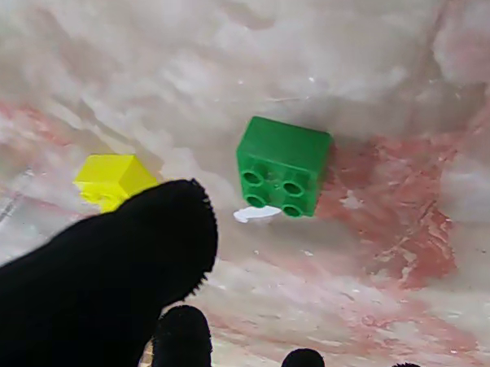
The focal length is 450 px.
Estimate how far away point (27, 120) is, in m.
0.221
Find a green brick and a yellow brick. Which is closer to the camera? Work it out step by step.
Green brick: at (283, 150), depth ≈ 16.7 cm
Yellow brick: at (114, 178), depth ≈ 21.6 cm
Compare the depths: 16.7 < 21.6
Closer to the camera: green brick
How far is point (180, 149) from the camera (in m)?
0.204
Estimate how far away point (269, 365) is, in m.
0.533
